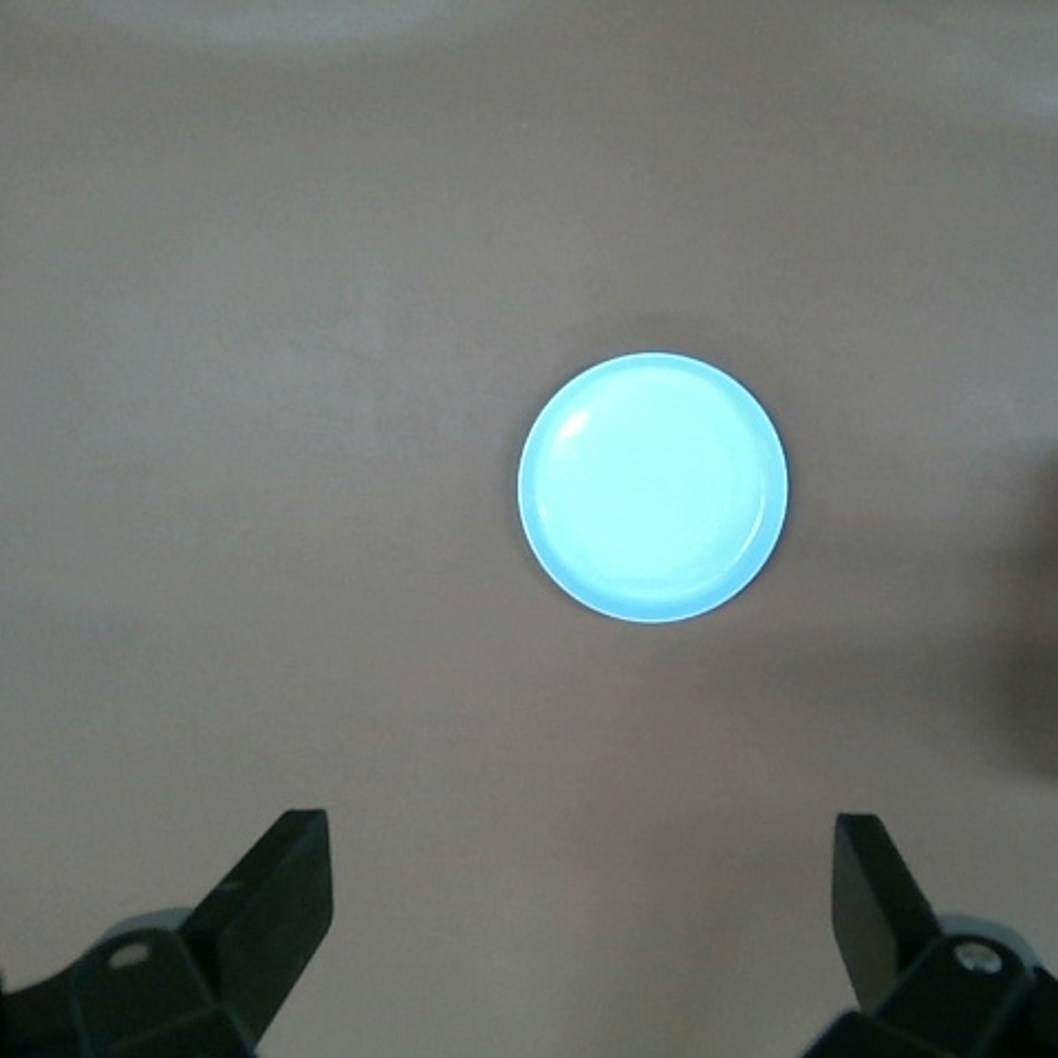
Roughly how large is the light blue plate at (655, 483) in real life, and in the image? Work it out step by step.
True size: about 18.5 cm
Opposite edges: (653, 353), (653, 620)
Apparent size = 620 - 353 = 267 px
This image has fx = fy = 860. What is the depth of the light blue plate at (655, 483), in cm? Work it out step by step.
Distance = focal length * true size / apparent size = 860 * 18.5 / 267 = 59.6 cm
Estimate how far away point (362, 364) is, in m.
0.599
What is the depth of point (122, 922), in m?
0.643
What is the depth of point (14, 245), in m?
0.591
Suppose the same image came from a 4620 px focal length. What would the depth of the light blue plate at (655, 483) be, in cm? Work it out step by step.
Distance = focal length * true size / apparent size = 4620 * 18.5 / 267 = 320.1 cm
